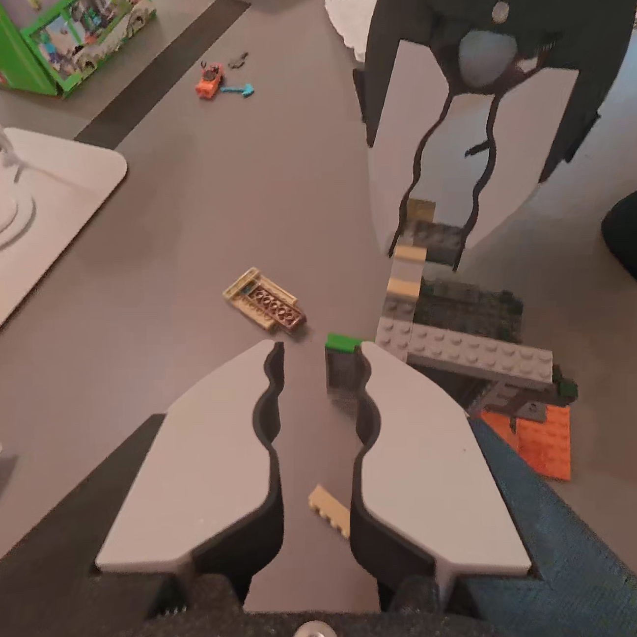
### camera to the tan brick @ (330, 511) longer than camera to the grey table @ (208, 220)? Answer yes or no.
No

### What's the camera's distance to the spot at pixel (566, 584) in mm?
About 54mm.

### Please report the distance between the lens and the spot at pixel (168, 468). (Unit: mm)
It's roughly 75mm from the lens.

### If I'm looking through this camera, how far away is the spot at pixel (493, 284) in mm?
Its depth is about 307mm.

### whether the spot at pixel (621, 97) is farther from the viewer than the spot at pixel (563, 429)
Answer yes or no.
Yes

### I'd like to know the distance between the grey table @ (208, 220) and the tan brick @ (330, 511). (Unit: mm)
It's about 258mm.

